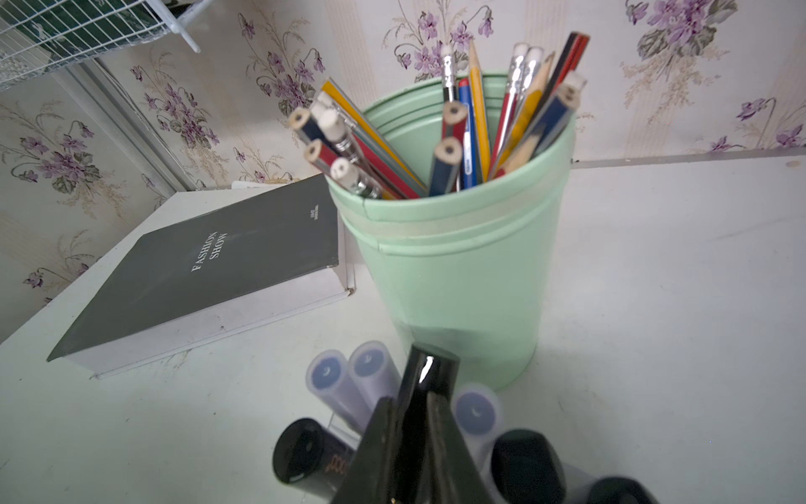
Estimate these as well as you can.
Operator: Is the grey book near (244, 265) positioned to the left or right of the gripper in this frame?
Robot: left
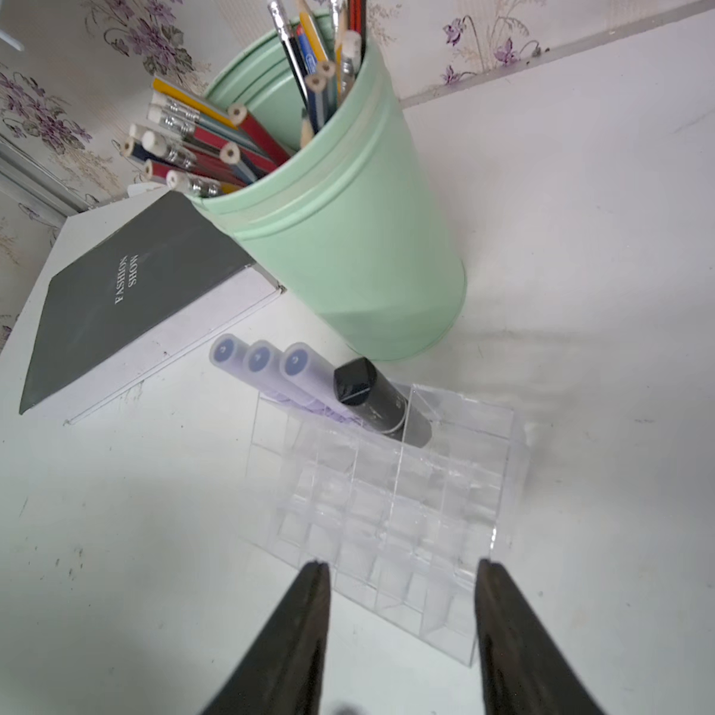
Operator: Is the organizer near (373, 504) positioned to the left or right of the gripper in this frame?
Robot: left
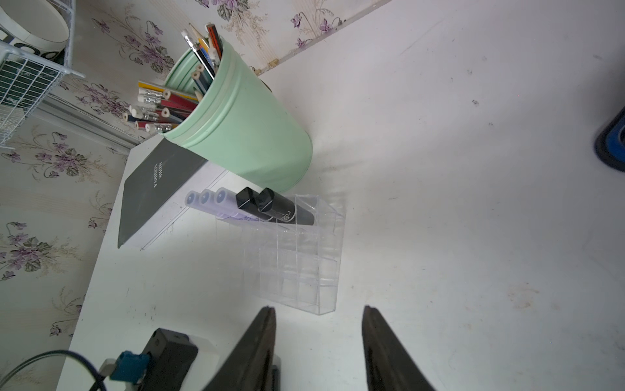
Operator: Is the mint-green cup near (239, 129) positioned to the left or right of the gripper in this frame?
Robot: left
